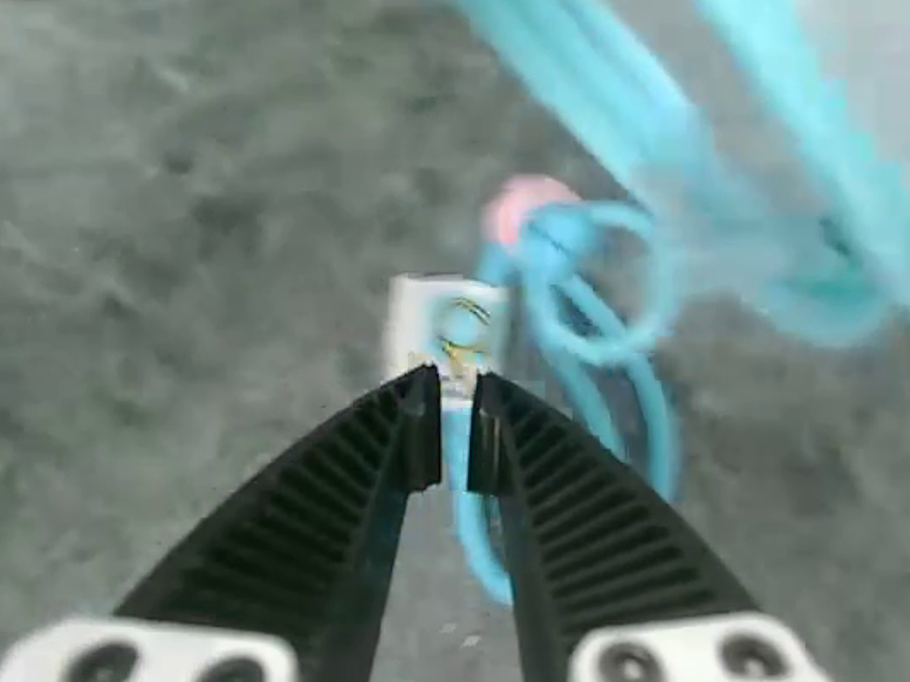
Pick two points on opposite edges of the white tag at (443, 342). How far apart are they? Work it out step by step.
True size ≈ 2.6 cm
Edges: (386, 335), (502, 350)
Size in the image = sqrt((502 - 386)^2 + (350 - 335)^2) = 117 px
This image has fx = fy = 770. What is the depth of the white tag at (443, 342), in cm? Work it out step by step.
Distance from the camera = focal length * true size / size in the image = 770 * 2.6 / 117 = 17.1 cm
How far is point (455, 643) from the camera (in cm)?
17.5
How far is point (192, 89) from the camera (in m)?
0.17
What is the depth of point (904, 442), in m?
0.18
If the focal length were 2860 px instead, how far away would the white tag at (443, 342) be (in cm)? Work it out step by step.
Distance from the camera = focal length * true size / size in the image = 2860 * 2.6 / 117 = 63.6 cm
